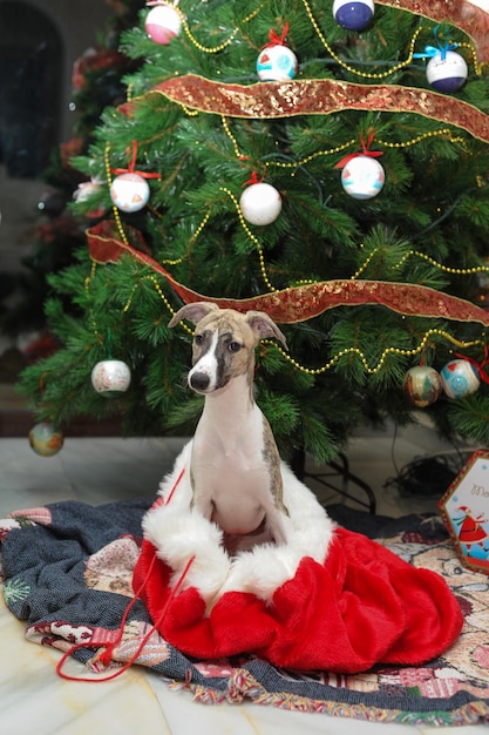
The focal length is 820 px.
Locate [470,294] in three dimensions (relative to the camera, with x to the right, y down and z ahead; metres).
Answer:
(0.59, -0.19, 2.15)

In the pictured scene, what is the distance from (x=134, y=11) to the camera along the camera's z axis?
297 centimetres

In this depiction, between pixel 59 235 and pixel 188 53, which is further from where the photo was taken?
pixel 59 235

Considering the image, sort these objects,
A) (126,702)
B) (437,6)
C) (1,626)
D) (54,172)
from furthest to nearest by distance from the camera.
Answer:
(54,172), (437,6), (1,626), (126,702)

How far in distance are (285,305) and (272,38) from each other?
64 cm

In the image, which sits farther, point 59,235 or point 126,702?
point 59,235

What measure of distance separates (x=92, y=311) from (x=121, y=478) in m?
0.69

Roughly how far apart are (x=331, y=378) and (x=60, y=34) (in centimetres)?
176

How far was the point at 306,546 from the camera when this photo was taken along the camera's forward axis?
1571 mm

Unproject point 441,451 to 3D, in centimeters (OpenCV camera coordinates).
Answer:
(76, 32, 317)

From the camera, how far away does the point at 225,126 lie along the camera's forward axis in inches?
77.4

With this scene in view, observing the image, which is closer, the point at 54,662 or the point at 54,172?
the point at 54,662

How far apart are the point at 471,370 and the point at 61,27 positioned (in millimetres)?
2003

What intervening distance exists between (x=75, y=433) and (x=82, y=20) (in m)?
1.53

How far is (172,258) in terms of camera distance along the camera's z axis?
2.08 metres

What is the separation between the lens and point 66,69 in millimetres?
3000

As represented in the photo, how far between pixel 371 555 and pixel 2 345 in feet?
6.05

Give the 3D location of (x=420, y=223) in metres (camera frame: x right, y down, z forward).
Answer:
(0.43, -0.35, 1.99)

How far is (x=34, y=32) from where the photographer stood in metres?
2.95

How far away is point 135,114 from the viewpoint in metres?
2.13

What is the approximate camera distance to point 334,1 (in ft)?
6.16

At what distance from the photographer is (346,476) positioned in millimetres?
2539

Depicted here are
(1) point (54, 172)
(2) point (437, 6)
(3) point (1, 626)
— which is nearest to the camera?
(3) point (1, 626)
